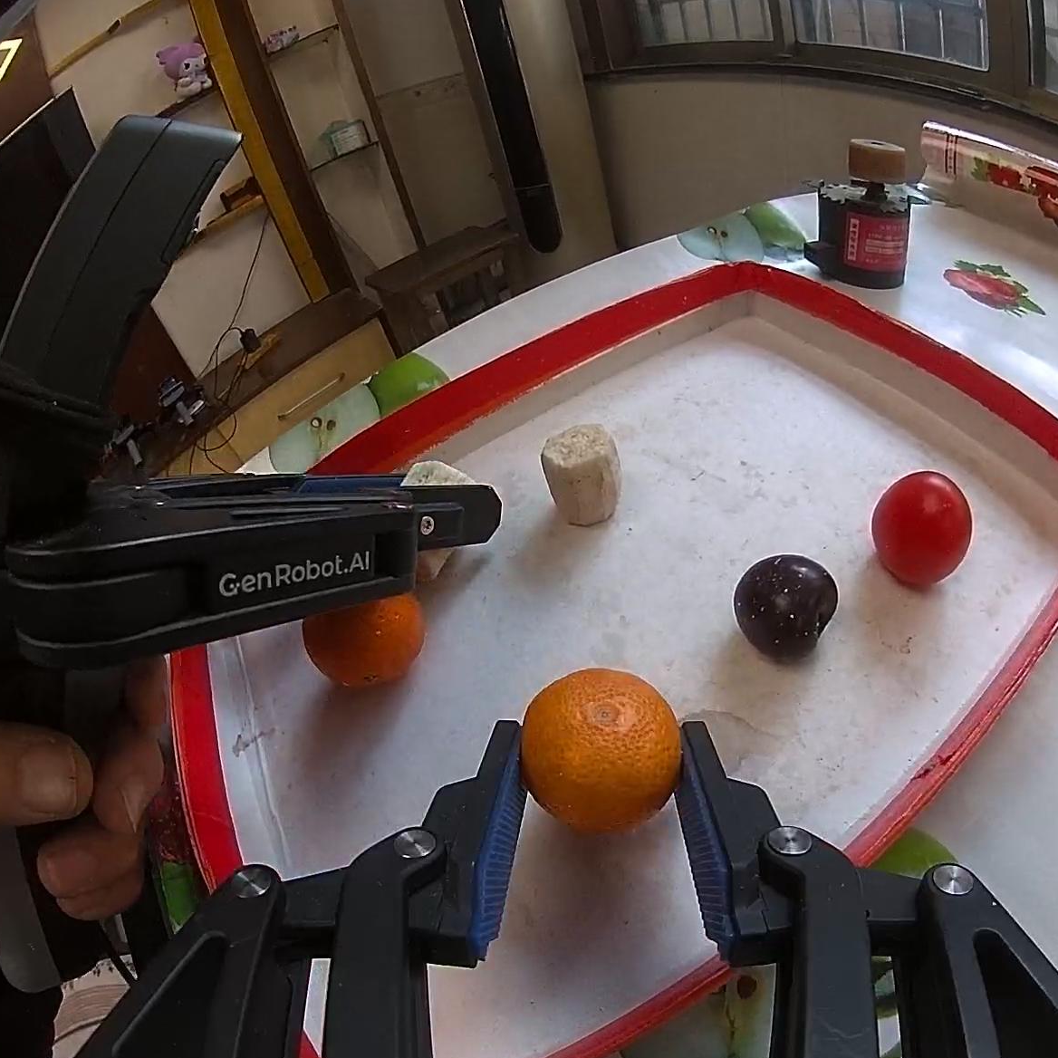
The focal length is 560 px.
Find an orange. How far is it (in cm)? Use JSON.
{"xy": [602, 761], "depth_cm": 10.3}
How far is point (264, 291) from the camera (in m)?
1.454
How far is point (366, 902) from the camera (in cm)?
6.1
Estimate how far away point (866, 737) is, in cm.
12.9
